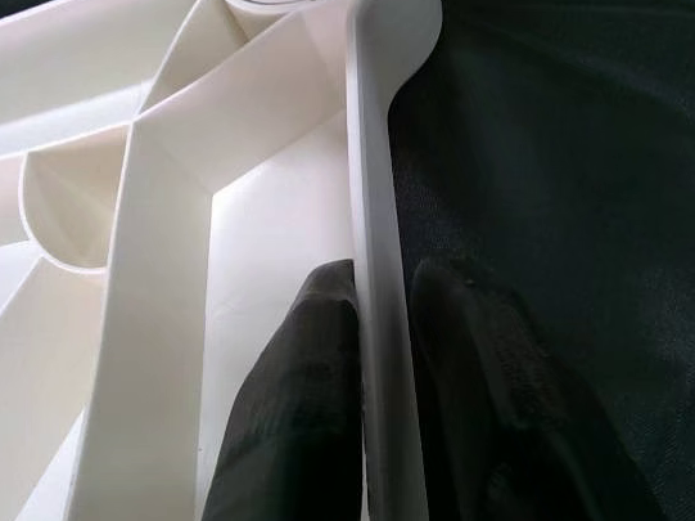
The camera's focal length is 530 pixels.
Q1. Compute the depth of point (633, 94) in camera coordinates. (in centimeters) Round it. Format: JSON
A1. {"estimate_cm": 12}

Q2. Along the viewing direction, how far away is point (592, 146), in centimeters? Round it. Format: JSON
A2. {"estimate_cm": 12}

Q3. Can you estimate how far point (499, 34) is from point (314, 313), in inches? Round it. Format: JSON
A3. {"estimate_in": 4}

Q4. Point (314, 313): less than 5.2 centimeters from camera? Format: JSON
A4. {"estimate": false}

